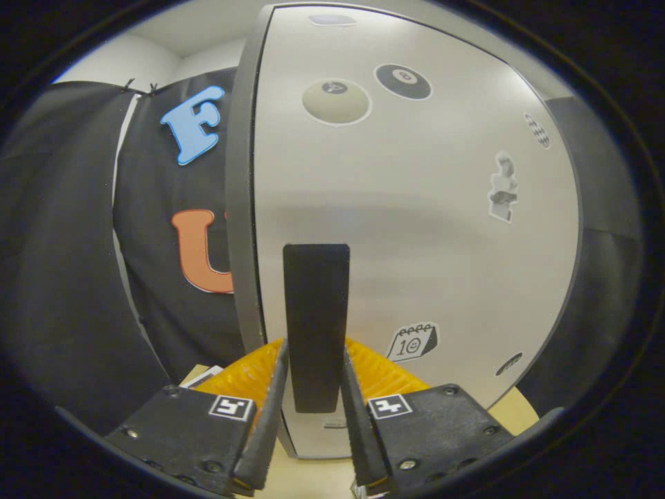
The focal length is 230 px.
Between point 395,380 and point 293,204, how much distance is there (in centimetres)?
12.2

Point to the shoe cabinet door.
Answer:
[409, 207]

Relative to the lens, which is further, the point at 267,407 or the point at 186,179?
the point at 186,179

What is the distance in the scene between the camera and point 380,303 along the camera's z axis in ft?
0.478

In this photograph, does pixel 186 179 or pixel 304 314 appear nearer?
pixel 304 314

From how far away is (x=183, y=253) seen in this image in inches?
24.25

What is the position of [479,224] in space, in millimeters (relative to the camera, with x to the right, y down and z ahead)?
(107, -22, 138)

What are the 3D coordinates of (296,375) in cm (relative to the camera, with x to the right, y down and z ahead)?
(-1.9, 8.6, 11.5)

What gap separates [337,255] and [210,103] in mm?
914

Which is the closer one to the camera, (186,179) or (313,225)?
(313,225)

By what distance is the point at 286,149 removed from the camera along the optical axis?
12.6cm

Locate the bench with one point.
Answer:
(306, 478)

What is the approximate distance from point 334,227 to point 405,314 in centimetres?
8.4

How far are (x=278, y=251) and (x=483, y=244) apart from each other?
0.480 ft

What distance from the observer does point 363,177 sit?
5.15 inches

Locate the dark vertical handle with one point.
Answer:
[316,326]

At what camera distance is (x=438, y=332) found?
0.153 meters

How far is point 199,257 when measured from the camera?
61.5cm

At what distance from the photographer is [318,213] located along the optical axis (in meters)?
0.134

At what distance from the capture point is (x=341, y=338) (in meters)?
0.112
